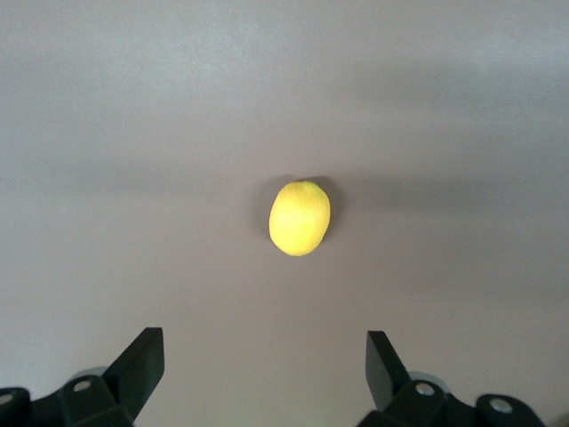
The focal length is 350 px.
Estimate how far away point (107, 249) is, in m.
0.449
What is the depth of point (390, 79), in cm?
33.9
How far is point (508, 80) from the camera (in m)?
0.330
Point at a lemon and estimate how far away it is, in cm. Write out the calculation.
Pixel: (300, 218)
Endpoints: (300, 181), (300, 255)
Size in the image = 255 − 181 = 74 px
True size ≈ 7.9 cm
Depth = focal length × true size / size in the image = 350 × 7.9 / 74 = 37.4 cm
